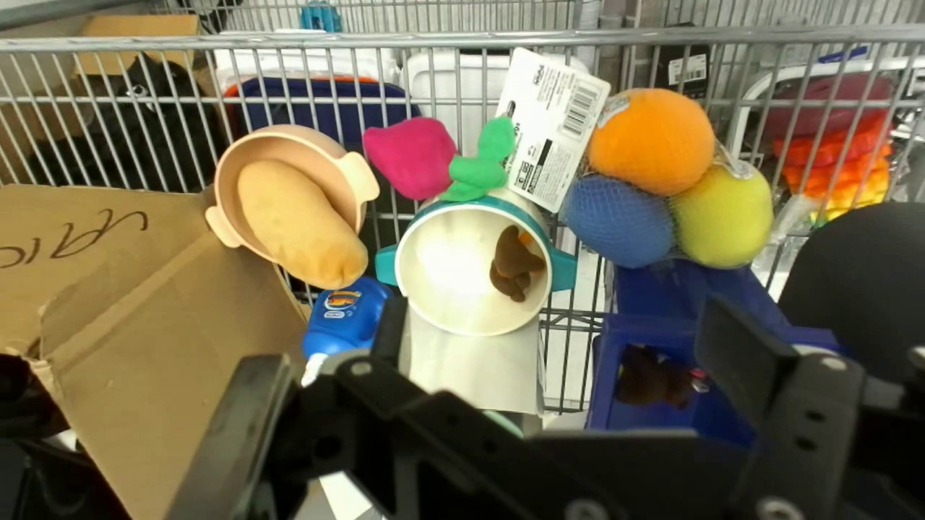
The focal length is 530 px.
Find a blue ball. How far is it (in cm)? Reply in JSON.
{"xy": [619, 221], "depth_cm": 36.9}
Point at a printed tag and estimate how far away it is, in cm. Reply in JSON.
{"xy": [555, 130], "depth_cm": 38.2}
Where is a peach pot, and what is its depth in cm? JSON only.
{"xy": [319, 155], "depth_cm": 41.2}
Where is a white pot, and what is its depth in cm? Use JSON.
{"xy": [444, 266], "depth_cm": 46.9}
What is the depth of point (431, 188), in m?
0.409
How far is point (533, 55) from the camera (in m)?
0.373
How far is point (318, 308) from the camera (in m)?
0.476
